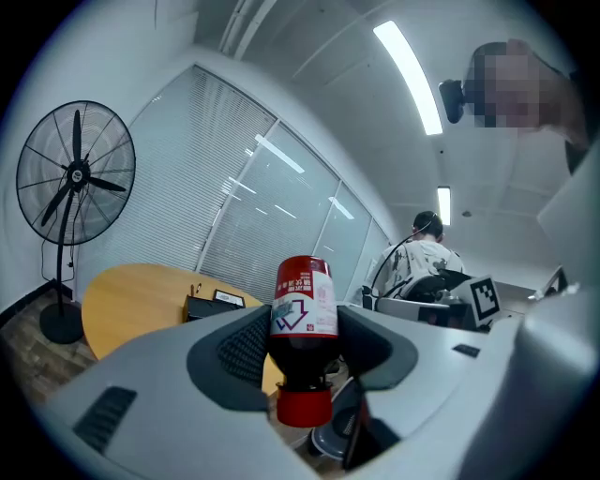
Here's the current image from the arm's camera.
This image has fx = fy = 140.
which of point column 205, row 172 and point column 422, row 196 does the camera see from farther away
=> point column 422, row 196
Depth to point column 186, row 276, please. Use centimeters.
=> about 77.9 centimeters
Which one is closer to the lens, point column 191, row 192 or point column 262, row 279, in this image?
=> point column 191, row 192
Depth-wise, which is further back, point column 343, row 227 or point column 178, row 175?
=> point column 343, row 227
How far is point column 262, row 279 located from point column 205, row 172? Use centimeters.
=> about 108.6 centimeters
